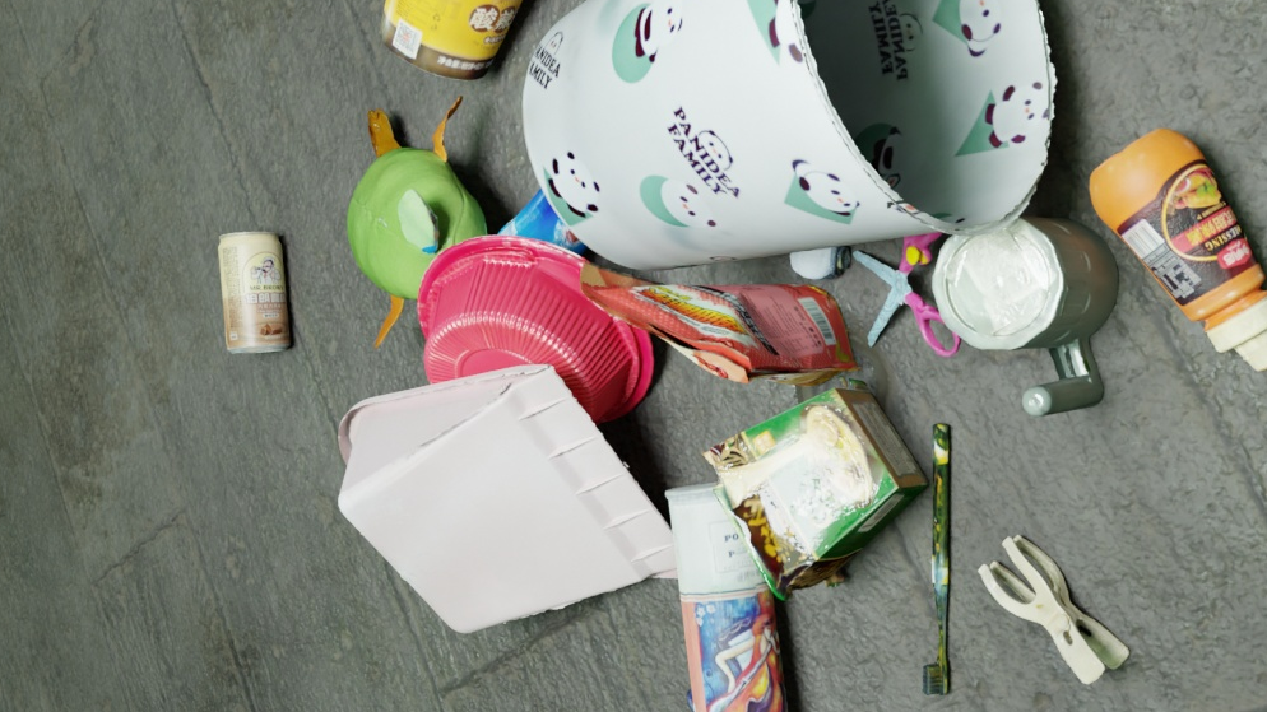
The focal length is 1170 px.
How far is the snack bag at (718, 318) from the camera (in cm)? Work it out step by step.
Edges: (589, 299), (845, 322)
Physical size across the view ≈ 16.6 cm
Size in pixels = √((845 − 589)² + (322 − 299)²) = 257 px
Distance from the camera = focal length × physical size / size in pixels = 1170 × 16.6 / 257 = 75.6 cm
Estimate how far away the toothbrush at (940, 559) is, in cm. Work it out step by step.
Edges: (937, 424), (937, 695)
Physical size across the view ≈ 18.3 cm
Size in pixels = 695 − 424 = 271 px
Distance from the camera = focal length × physical size / size in pixels = 1170 × 18.3 / 271 = 79.0 cm
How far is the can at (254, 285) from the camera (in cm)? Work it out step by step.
Edges: (248, 231), (257, 353)
Physical size across the view ≈ 12.0 cm
Size in pixels = √((257 − 248)² + (353 − 231)²) = 122 px
Distance from the camera = focal length × physical size / size in pixels = 1170 × 12.0 / 122 = 115.1 cm
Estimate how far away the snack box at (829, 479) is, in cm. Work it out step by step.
Edges: (740, 533), (909, 449)
Physical size across the view ≈ 12.7 cm
Size in pixels = √((909 − 740)² + (533 − 449)²) = 189 px
Distance from the camera = focal length × physical size / size in pixels = 1170 × 12.7 / 189 = 78.6 cm
